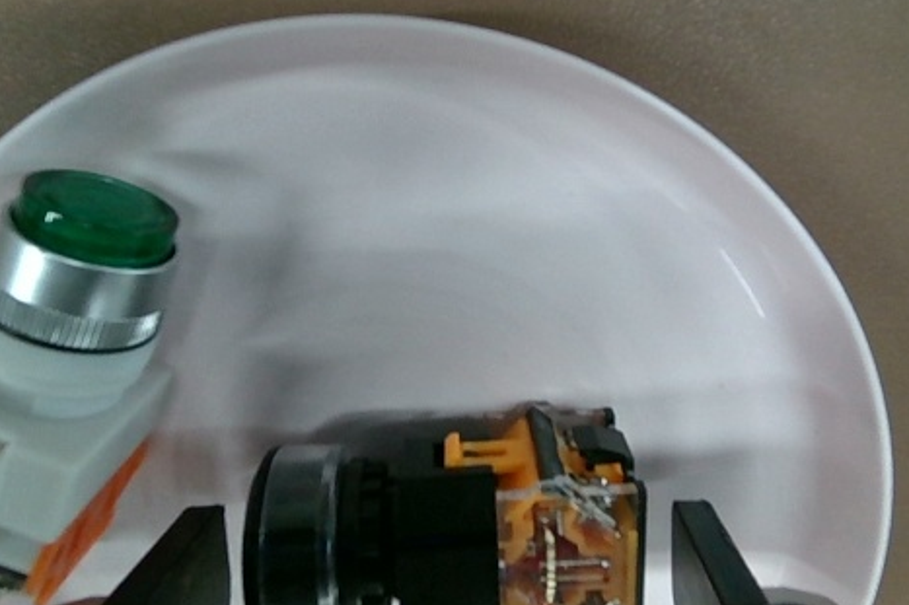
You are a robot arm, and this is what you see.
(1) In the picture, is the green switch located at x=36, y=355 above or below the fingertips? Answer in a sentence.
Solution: In the picture, the green switch located at x=36, y=355 is above the fingertips.
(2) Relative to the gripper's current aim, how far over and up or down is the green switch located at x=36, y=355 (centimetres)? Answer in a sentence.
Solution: The lateral and vertical move bringing the gripper in line with the green switch located at x=36, y=355 is 5.8 cm to the left and 4.9 cm up.
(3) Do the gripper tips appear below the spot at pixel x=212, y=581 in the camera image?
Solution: No.
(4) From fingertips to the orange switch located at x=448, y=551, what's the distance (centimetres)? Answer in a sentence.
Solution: Distance from the claw tips to the orange switch located at x=448, y=551 is estimated at 4.0 cm.
